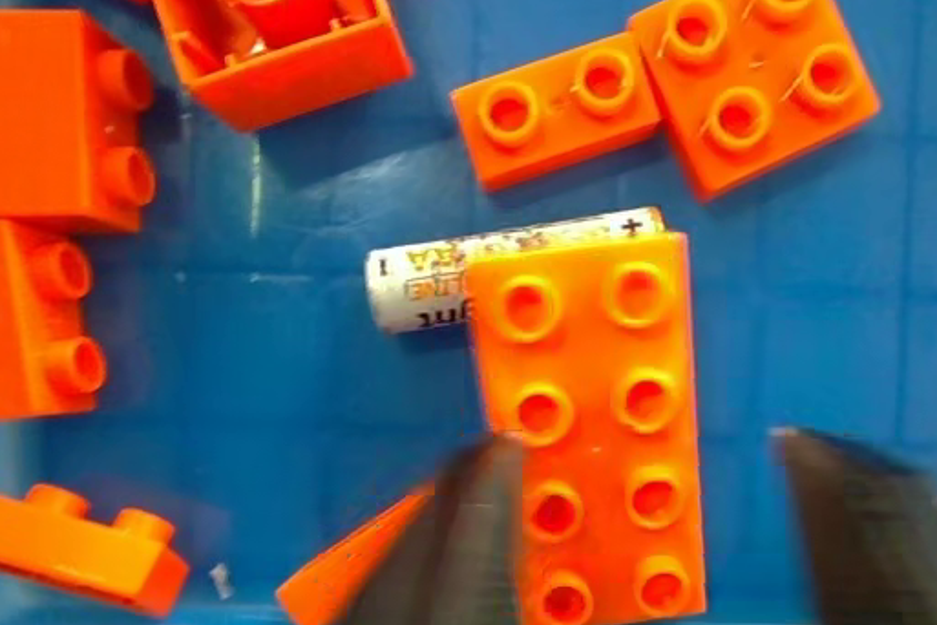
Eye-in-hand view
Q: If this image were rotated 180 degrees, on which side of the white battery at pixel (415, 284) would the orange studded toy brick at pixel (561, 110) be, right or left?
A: Left.
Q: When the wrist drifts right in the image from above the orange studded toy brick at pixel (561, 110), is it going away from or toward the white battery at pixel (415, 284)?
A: Away from.
